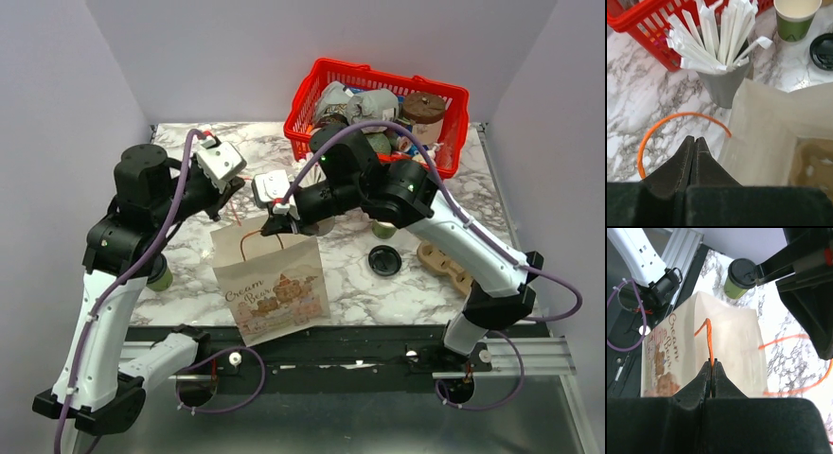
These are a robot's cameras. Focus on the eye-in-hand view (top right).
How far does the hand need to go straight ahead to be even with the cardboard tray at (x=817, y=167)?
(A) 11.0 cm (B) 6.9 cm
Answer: (A)
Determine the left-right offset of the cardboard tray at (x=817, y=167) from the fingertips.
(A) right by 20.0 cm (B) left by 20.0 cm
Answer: (A)
